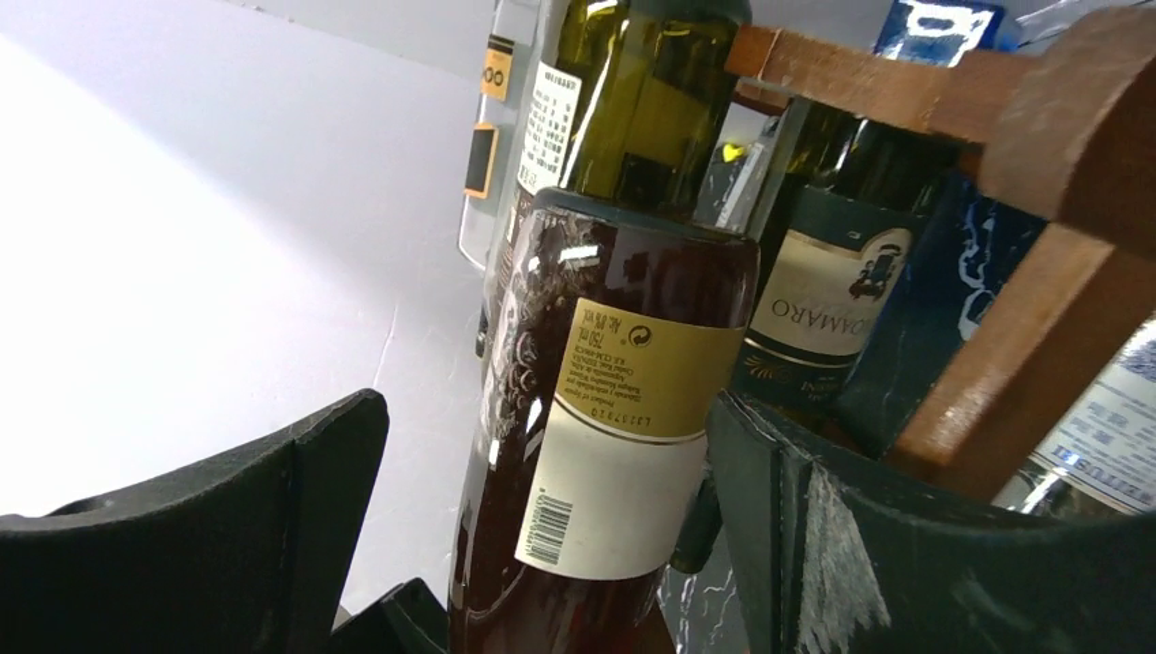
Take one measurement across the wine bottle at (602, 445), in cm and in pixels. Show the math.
Physical size ≈ 6.3 cm
Opposite edges: (481, 415), (702, 471)
Apparent size = √((702 − 481)² + (471 − 415)²) = 228 px
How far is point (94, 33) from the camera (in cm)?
56.0
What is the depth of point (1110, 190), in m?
0.087
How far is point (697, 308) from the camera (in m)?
0.141
